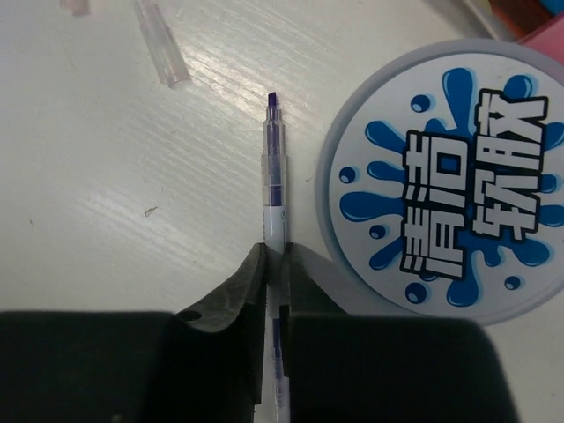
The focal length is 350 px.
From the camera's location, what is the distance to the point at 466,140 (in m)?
0.073

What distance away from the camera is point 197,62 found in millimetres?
142

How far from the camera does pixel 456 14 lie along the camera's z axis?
13.2 centimetres

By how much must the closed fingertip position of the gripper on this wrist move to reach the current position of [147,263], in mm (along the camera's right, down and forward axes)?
(-59, 6, 8)

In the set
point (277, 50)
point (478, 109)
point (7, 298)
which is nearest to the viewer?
point (478, 109)

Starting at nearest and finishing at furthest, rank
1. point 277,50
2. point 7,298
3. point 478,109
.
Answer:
point 478,109 → point 277,50 → point 7,298

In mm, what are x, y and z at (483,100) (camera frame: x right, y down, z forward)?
(41, -23, 72)

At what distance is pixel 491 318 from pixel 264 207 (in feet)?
0.293

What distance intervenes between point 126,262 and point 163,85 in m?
0.081

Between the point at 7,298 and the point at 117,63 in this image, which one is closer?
the point at 117,63

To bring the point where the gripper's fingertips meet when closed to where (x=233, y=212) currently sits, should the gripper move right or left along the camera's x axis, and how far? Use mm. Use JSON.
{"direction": "left", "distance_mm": 19}

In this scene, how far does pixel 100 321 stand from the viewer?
0.110ft

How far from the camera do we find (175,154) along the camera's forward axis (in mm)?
149

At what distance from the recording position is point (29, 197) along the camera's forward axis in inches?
6.17

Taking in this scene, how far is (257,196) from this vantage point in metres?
0.148

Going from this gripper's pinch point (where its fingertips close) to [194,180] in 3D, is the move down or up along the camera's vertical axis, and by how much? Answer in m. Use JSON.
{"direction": "up", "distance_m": 0.031}

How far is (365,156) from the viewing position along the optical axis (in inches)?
2.96

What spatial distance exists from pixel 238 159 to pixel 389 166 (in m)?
0.085

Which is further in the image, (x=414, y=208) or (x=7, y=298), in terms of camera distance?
(x=7, y=298)

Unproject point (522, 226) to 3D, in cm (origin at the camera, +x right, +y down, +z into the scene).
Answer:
(5.1, 0.4, 7.4)

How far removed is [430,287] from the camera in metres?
0.078

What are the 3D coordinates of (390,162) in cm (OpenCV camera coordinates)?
(2.2, -1.0, 7.5)

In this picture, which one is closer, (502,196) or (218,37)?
(502,196)

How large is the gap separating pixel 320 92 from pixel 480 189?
84mm

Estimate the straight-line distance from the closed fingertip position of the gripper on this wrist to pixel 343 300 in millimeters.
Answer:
36
